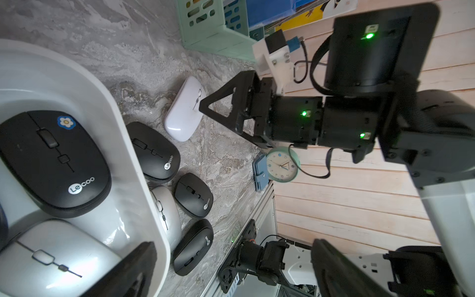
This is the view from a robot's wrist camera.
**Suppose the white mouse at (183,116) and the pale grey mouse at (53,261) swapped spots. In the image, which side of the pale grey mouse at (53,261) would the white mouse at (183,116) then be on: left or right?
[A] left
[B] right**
A

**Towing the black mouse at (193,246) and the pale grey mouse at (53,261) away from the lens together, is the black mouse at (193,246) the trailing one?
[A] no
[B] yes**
A

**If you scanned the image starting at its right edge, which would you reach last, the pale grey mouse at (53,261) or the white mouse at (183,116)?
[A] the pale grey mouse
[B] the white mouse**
A

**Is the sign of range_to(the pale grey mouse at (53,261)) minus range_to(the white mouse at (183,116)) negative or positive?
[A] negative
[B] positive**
A

